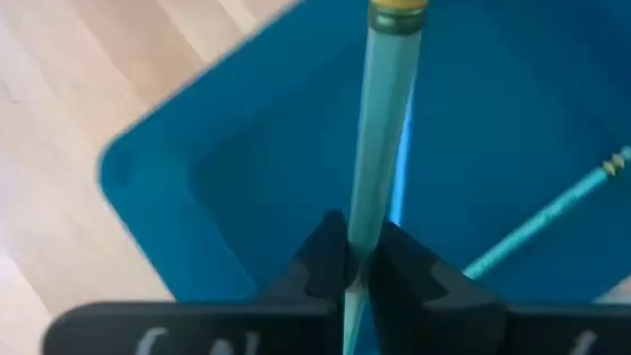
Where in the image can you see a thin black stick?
I can't see the thin black stick here.
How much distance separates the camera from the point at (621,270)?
The distance from the camera to the point at (621,270) is 20.7 cm.
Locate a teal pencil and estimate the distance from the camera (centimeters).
(385,118), 6.3 cm
